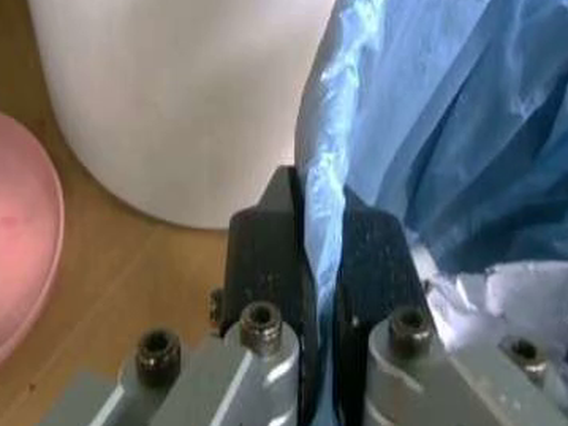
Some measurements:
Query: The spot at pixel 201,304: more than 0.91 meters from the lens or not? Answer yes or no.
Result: no
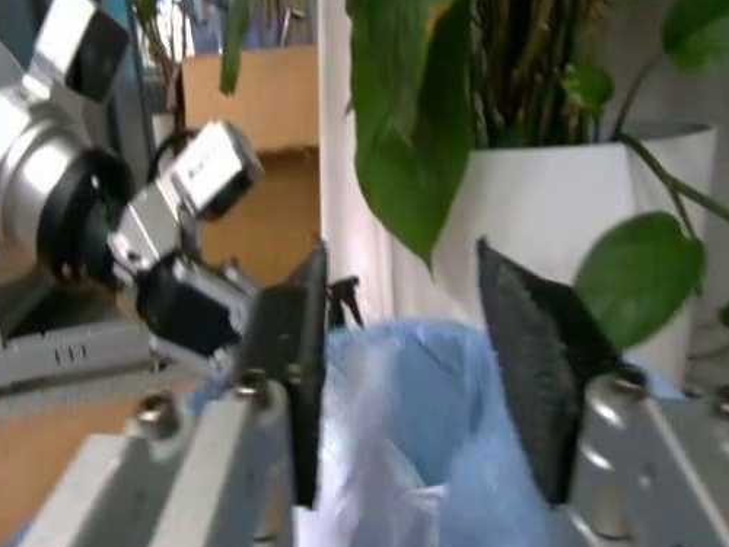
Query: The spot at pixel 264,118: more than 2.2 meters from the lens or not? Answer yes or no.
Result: no
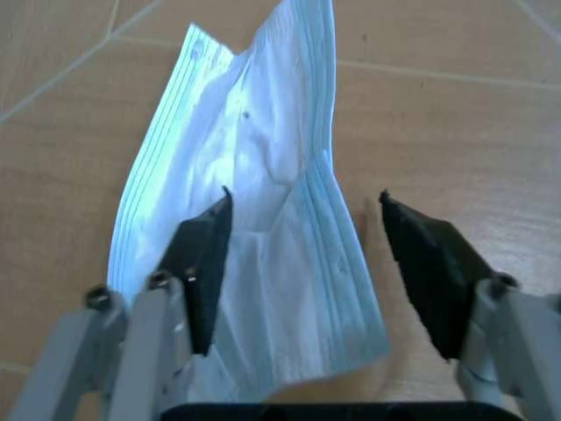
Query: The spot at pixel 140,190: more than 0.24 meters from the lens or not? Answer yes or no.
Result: no
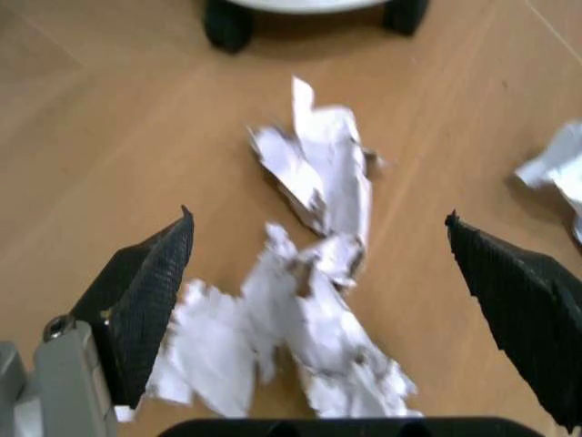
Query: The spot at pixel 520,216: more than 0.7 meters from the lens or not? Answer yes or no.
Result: no
